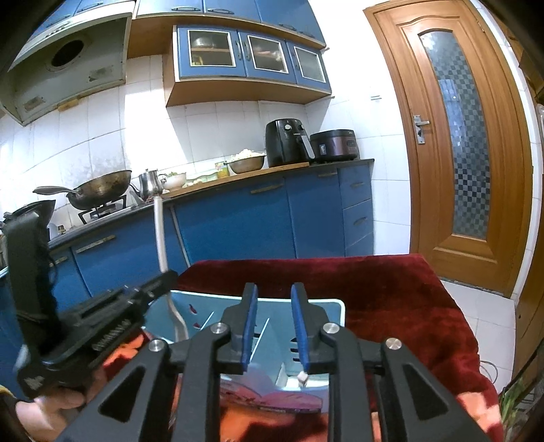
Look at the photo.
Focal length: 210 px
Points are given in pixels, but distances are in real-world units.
Quick check: how far is the spot at pixel (418, 248) from the spot at pixel (259, 311)? Use a full sentence.

The spot at pixel (418, 248) and the spot at pixel (259, 311) are 139.0 cm apart.

Please tell me whether the spot at pixel (259, 311) or the spot at pixel (329, 227) is farther from the camera. Use a full sentence.

As for the spot at pixel (259, 311) and the spot at pixel (329, 227), the farther away is the spot at pixel (329, 227).

Which is at less depth: the spot at pixel (418, 248) or the spot at pixel (120, 190)? Use a full sentence.

Of the spot at pixel (418, 248) and the spot at pixel (120, 190), the one in front from the camera's view is the spot at pixel (120, 190).

Estimate how far from the lens the spot at pixel (206, 283) is. Use a full sentence.

The spot at pixel (206, 283) lies at roughly 43.3 cm from the camera.

Distance, the spot at pixel (329, 227) to the spot at pixel (206, 283)? Use a full sentence.

The distance from the spot at pixel (329, 227) to the spot at pixel (206, 283) is 80.3 cm.

Does the spot at pixel (206, 175) sit beyond the 200 cm mark from the camera? (Y/N)

N

